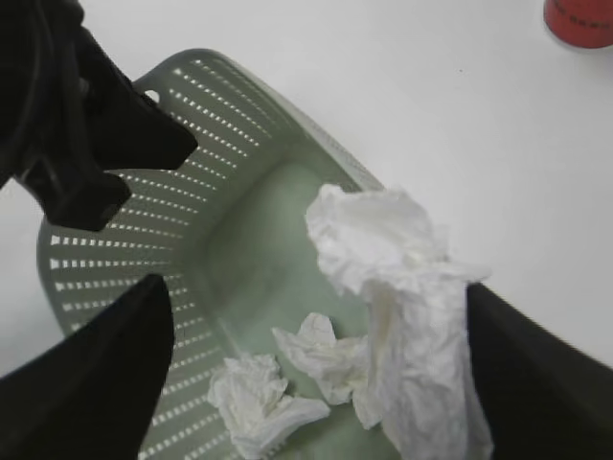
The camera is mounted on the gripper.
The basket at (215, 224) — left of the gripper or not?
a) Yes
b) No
a)
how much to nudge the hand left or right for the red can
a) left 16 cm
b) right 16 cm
b)
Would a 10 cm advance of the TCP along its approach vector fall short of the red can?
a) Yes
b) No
a)
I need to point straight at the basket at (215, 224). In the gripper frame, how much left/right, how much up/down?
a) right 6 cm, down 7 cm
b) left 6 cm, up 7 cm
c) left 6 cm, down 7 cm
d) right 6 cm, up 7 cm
c)
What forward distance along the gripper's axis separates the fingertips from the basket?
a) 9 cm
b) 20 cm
b)
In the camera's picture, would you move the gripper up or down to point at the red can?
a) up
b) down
a)
